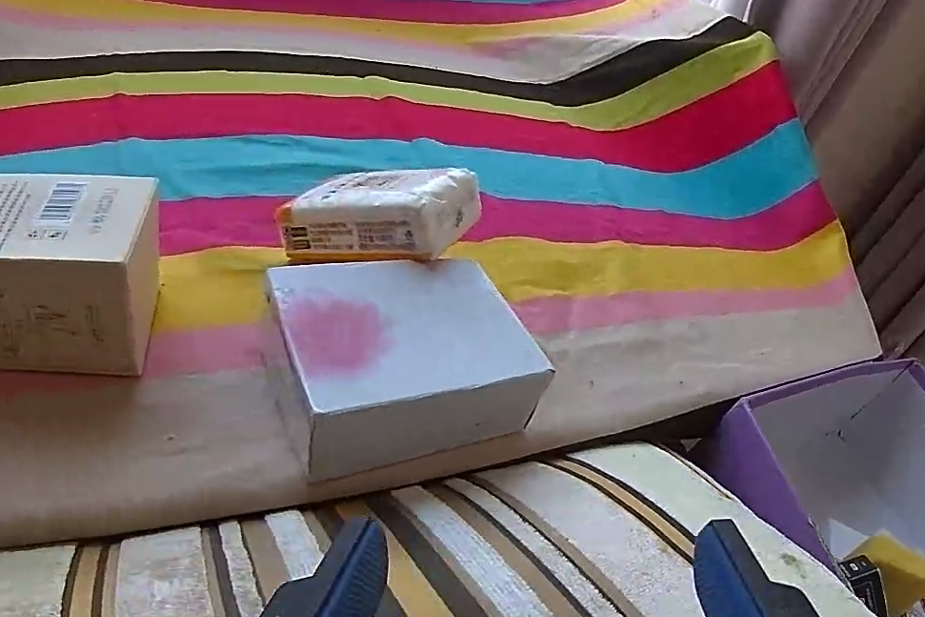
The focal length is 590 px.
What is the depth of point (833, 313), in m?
0.457
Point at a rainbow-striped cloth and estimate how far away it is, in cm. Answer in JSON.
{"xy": [263, 27], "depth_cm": 41.7}
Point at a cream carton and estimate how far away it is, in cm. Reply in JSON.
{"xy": [34, 275], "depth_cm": 12.7}
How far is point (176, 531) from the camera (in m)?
0.153
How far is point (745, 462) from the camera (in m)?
0.290
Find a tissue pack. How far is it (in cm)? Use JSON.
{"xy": [377, 217], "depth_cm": 21.5}
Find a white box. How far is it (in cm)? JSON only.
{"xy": [406, 360], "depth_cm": 18.4}
